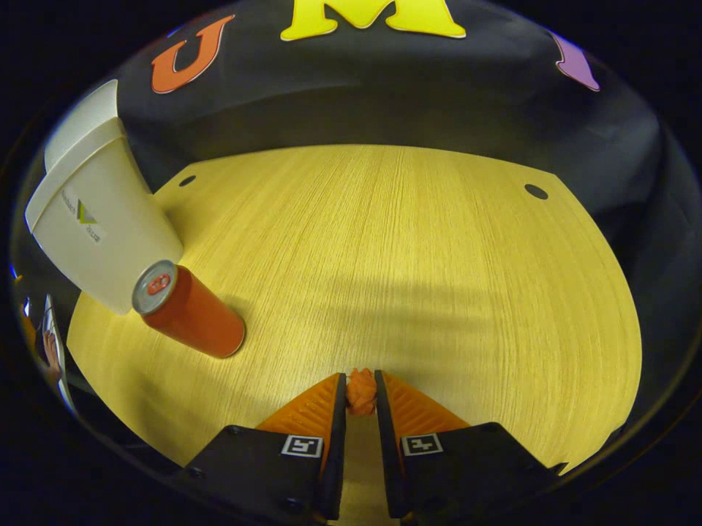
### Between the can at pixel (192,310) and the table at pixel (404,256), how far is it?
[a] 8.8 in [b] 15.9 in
a

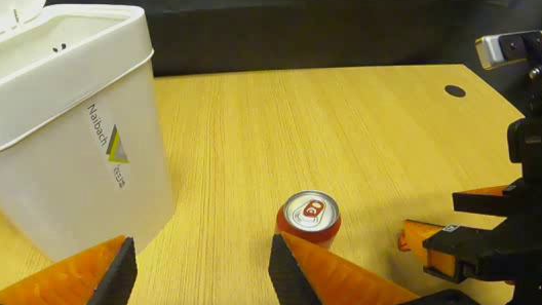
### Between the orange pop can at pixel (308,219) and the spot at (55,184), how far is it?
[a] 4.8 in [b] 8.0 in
b

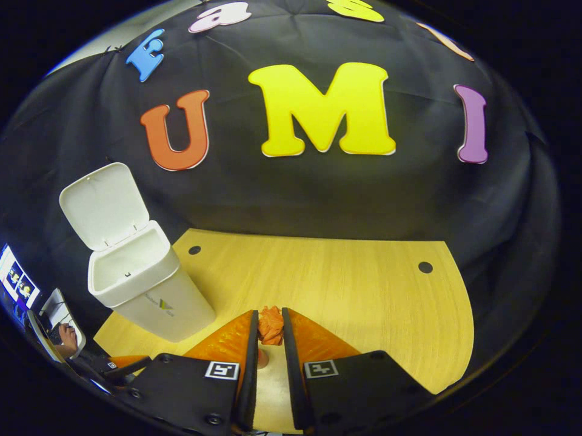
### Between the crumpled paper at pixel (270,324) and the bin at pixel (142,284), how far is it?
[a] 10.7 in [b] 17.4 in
a

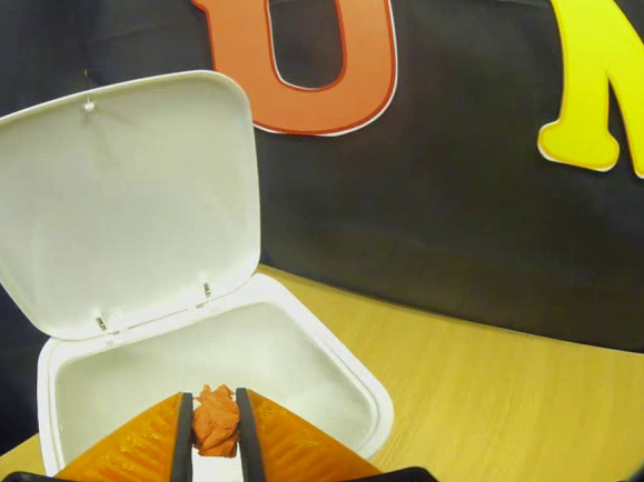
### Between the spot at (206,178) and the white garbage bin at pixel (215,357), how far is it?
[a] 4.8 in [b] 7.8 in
b

